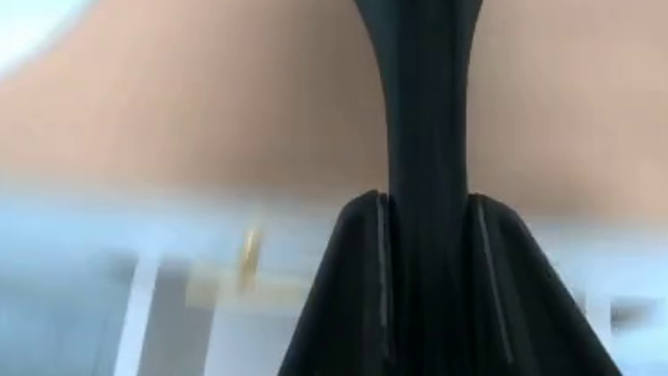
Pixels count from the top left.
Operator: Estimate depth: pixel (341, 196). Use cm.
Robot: 18.3 centimetres.
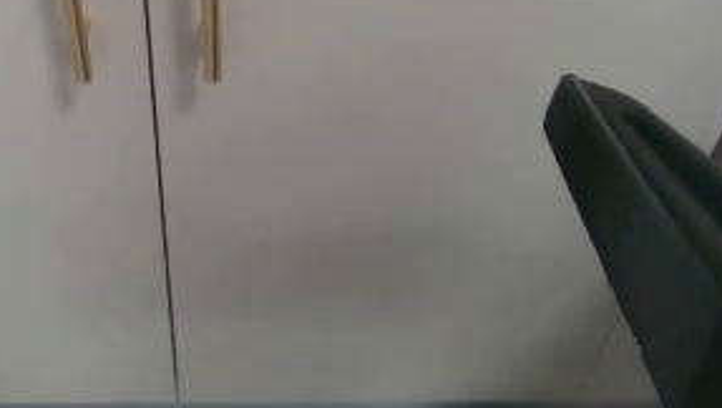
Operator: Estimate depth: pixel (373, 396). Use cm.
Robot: 83.7 centimetres.
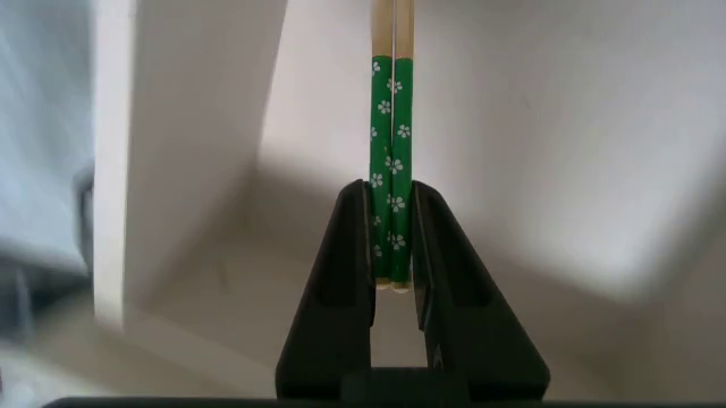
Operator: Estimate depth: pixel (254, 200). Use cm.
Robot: 32.3 centimetres.
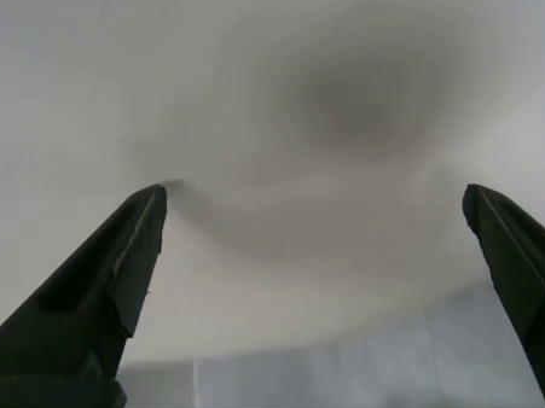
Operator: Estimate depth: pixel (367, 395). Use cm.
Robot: 65.8 centimetres.
